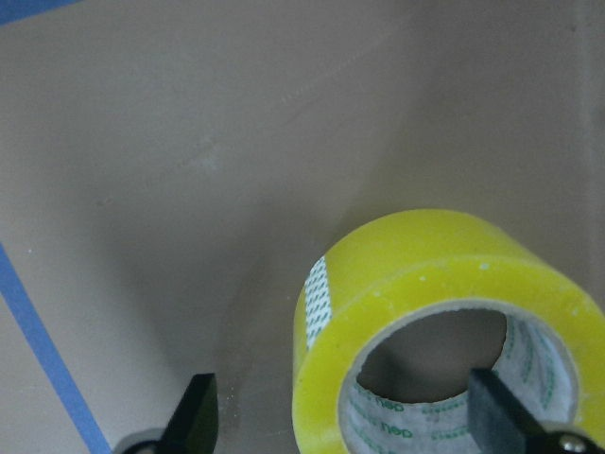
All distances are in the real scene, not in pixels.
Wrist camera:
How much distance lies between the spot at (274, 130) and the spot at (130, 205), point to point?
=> ~2.5in
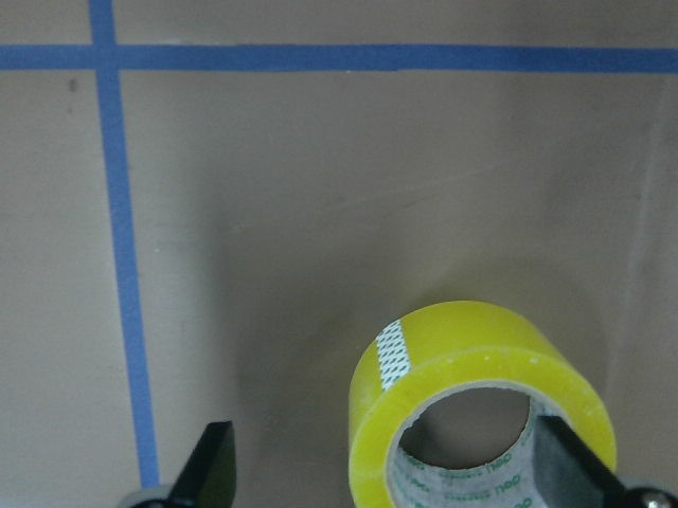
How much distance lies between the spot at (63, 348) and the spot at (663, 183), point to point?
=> ~11.4in
